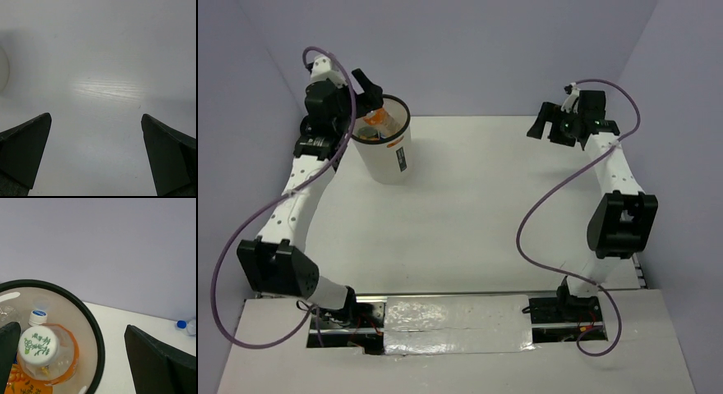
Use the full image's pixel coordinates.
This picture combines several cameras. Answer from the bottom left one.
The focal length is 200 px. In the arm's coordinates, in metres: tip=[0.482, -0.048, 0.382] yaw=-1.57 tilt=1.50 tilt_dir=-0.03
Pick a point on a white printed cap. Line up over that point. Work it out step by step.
White printed cap: pixel (38, 345)
Where the gripper would land: (37, 369)
Error right in the picture ≈ -0.005 m
Error up in the picture ≈ 0.023 m
Picture right, in the arm's axes = (cos(yaw), sin(yaw)) = (cos(-1.57), sin(-1.57)) = (0.001, -1.000)
Picture up, in the arm's axes = (-sin(yaw), cos(yaw)) = (1.000, 0.001)
Move = error right × picture right + error up × picture up = -0.005 × (0.001, -1.000) + 0.023 × (1.000, 0.001) = (0.023, 0.005) m
Target = tip + move = (0.482, -0.048) + (0.023, 0.005) = (0.505, -0.043) m
Length of the move = √(0.023² + 0.005²) = 0.024 m
Lined up to begin with (within 0.02 m)? 0.024 ≥ 0.02, so no
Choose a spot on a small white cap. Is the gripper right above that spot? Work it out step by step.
Small white cap: pixel (37, 318)
Where the gripper would land: (37, 369)
Error right in the picture ≈ 0.002 m
Error up in the picture ≈ 0.106 m
Picture right, in the arm's axes = (cos(yaw), sin(yaw)) = (cos(-1.57), sin(-1.57)) = (0.001, -1.000)
Picture up, in the arm's axes = (-sin(yaw), cos(yaw)) = (1.000, 0.001)
Move = error right × picture right + error up × picture up = 0.002 × (0.001, -1.000) + 0.106 × (1.000, 0.001) = (0.106, -0.002) m
Target = tip + move = (0.482, -0.048) + (0.106, -0.002) = (0.588, -0.050) m
Length of the move = √(0.106² + (-0.002)²) = 0.106 m
Lined up (within 0.02 m)? 0.106 ≥ 0.02, so no
